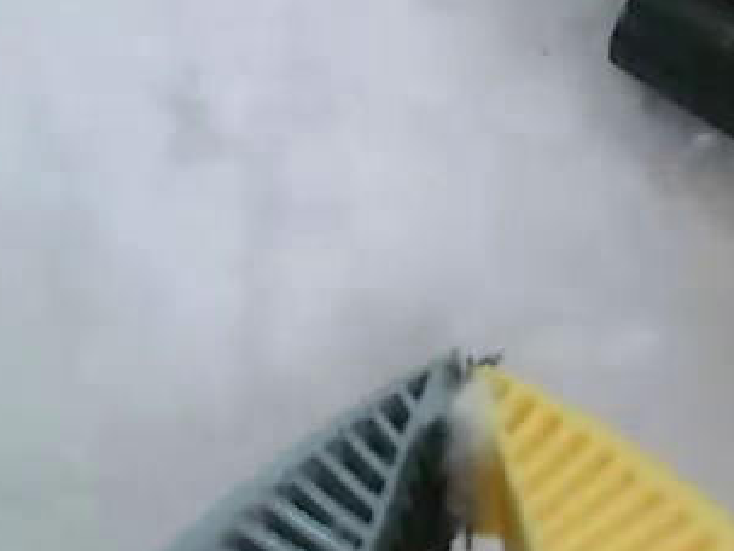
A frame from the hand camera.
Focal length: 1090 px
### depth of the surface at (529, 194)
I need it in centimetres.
~17.6cm

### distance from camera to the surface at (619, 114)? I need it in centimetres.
~17.5cm

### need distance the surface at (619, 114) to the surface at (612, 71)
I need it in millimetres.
~8mm

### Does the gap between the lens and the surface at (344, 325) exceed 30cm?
nope

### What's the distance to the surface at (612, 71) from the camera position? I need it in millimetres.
~178mm

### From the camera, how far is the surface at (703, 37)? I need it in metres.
~0.158m

